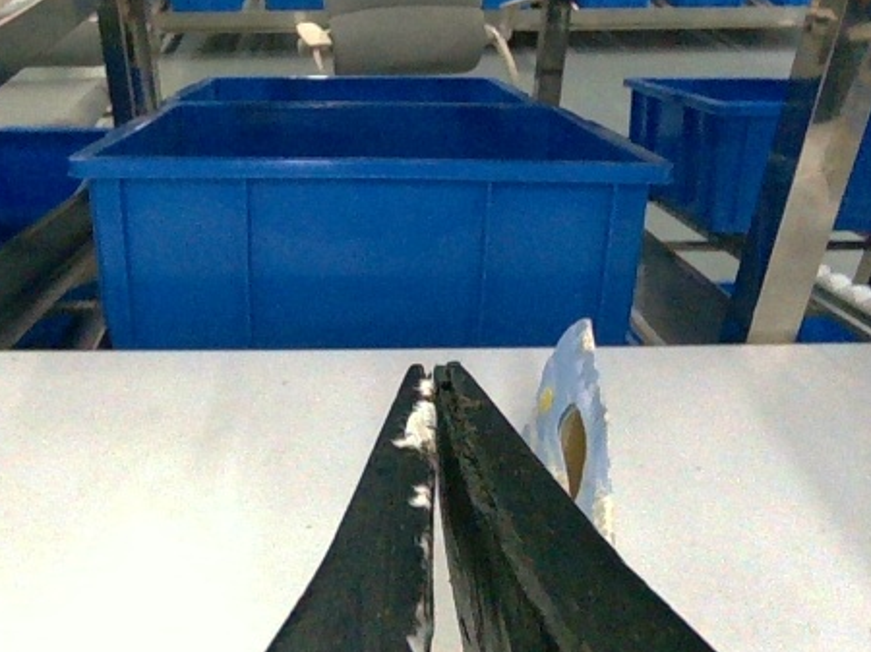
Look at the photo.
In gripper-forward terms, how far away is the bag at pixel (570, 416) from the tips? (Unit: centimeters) 15.9
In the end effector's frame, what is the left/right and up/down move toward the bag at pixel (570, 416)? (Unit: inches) 3.0 right, 6.5 down
